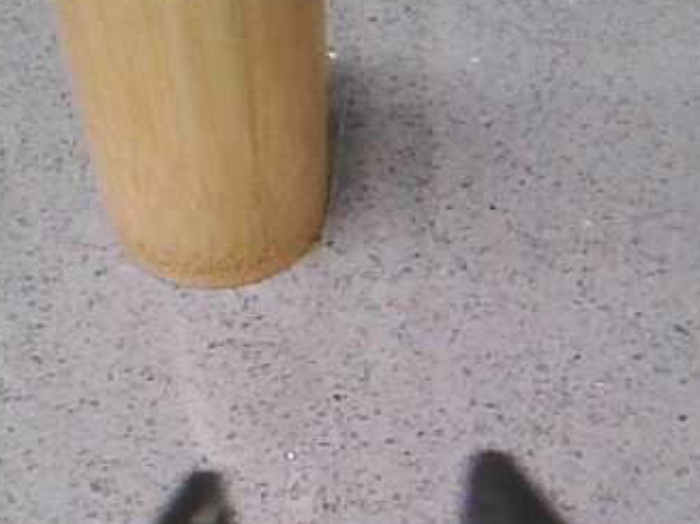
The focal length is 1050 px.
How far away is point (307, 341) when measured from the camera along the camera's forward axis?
349 millimetres

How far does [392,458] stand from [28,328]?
5.04 inches

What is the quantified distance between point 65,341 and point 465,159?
6.37 inches

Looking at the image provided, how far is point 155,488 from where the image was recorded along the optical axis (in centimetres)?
31.5

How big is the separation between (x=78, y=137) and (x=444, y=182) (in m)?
0.141

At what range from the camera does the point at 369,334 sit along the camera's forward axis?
0.350 m

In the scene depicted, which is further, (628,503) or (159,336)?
(159,336)

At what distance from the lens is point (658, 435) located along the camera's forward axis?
0.330 metres

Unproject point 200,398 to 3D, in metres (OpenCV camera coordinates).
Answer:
(-0.048, 0.043, 0.334)

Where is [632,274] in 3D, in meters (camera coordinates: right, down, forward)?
(0.098, 0.004, 0.368)

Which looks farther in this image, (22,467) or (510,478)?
(22,467)

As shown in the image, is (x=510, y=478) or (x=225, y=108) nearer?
(x=510, y=478)

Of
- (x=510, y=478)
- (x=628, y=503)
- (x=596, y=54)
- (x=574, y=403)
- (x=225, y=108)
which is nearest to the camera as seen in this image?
(x=510, y=478)

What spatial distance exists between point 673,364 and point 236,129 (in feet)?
0.530

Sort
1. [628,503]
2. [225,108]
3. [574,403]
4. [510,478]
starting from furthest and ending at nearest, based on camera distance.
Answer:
[574,403]
[628,503]
[225,108]
[510,478]

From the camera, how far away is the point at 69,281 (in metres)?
0.361

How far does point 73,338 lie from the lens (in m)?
0.347

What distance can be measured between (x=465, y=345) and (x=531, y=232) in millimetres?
56

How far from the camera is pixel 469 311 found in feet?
1.173

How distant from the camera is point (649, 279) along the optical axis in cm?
36.7

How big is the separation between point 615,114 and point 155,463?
0.736ft

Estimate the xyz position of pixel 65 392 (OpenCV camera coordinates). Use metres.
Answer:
(-0.090, 0.041, 0.335)

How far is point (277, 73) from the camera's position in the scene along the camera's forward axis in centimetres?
29.5
